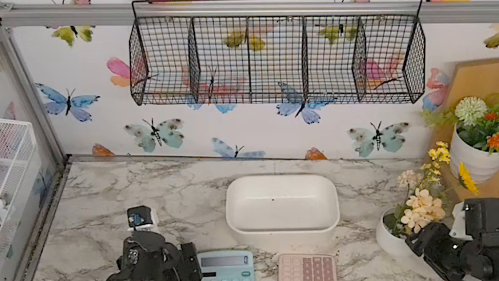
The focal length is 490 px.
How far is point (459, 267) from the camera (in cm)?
80.9
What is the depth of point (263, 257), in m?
1.048
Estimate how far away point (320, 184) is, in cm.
110.2
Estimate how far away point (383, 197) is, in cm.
116.2
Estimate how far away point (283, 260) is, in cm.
102.9
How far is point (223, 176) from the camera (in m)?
1.200
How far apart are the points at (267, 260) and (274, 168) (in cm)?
27.5
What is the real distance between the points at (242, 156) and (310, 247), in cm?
33.3
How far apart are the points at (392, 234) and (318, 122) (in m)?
0.344
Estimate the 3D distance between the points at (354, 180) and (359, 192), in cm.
3.7
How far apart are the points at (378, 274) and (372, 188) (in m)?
0.242
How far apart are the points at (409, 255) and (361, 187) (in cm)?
21.9
